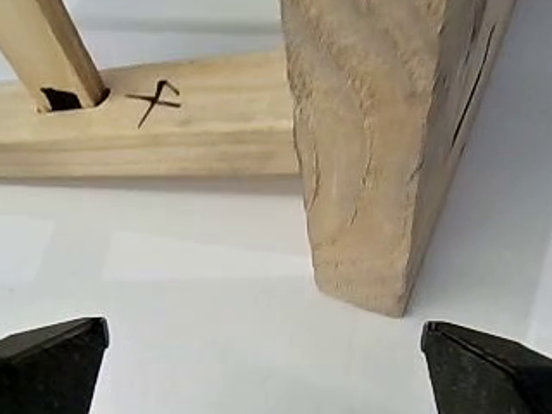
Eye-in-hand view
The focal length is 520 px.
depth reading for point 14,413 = 2.6 inches
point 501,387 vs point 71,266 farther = Point 71,266
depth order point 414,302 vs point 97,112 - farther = Point 97,112
